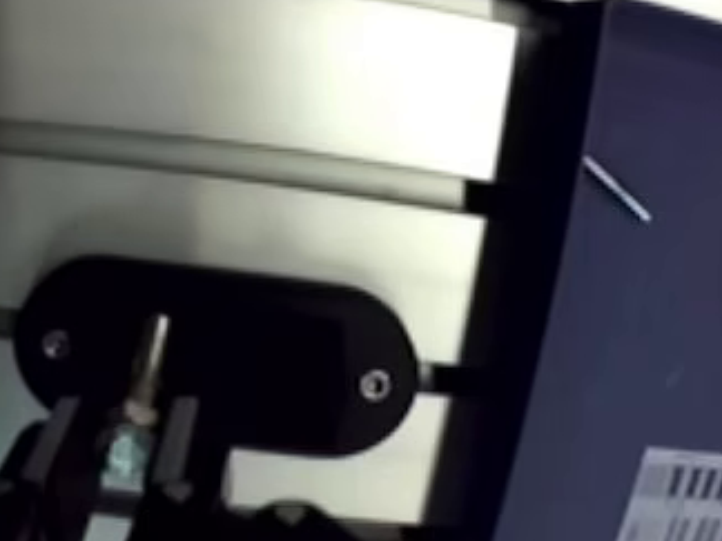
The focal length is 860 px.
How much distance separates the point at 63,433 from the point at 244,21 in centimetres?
10.8

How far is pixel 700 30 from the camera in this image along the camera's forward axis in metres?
0.20

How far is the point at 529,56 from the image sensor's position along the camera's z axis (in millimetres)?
209

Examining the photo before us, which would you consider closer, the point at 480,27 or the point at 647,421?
the point at 480,27

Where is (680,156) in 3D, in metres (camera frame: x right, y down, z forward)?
(0.085, -0.031, 0.214)

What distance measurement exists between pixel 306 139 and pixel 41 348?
0.278ft

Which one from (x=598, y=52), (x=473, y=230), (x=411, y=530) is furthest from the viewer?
(x=411, y=530)

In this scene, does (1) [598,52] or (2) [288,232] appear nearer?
(1) [598,52]

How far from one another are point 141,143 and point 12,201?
0.120 ft

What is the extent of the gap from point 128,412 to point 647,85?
14.9cm

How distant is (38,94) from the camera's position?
19.9cm

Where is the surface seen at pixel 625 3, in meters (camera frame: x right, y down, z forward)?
(0.060, -0.061, 0.181)

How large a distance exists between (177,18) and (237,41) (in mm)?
16

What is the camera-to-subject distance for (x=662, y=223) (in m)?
0.22

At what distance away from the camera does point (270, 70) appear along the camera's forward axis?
20.4cm

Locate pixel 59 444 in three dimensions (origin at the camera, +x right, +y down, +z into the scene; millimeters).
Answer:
(-54, 31, 144)

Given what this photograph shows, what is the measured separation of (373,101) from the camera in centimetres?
20.8

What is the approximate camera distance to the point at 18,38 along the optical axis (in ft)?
0.64

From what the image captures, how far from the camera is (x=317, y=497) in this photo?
0.23 metres

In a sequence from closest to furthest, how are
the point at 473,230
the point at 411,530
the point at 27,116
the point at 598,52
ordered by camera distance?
1. the point at 598,52
2. the point at 27,116
3. the point at 473,230
4. the point at 411,530

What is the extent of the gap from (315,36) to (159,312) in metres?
0.08

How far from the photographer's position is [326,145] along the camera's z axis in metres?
0.21

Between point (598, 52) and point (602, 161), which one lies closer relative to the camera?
point (598, 52)
